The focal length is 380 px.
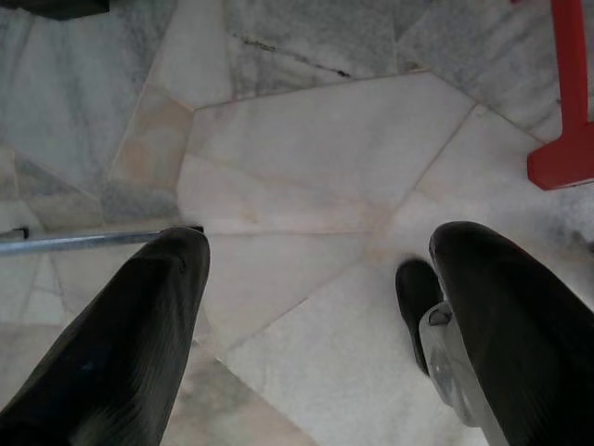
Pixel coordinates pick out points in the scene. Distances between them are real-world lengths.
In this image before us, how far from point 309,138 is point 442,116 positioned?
0.22m

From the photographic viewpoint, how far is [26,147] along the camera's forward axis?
2.634ft

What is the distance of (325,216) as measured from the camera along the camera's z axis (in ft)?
2.16

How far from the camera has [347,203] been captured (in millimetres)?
648

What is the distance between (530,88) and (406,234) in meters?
0.29

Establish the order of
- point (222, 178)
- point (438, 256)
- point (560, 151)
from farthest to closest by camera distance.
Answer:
point (222, 178)
point (560, 151)
point (438, 256)

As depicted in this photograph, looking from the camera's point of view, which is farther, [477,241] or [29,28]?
[29,28]

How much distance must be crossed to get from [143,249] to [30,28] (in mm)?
989

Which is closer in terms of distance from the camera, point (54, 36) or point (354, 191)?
point (354, 191)

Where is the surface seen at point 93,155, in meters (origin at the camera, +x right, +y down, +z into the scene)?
(-0.419, -0.136, 0.758)

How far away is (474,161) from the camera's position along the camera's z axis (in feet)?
1.98

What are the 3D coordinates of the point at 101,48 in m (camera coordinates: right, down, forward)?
(-0.395, -0.346, 0.742)

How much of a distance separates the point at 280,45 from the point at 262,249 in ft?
1.19

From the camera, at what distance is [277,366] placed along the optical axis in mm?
688

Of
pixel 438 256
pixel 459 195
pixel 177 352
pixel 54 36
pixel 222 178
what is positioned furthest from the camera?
pixel 54 36

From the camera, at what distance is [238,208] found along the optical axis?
2.265ft

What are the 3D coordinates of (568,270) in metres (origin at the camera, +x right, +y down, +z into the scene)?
(0.420, 0.075, 0.583)

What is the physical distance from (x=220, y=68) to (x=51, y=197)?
0.46 metres

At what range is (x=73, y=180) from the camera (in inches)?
30.45

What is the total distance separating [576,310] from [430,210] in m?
0.58

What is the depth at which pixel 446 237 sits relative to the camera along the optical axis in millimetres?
97

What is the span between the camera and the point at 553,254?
0.59m

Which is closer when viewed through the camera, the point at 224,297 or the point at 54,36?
the point at 224,297
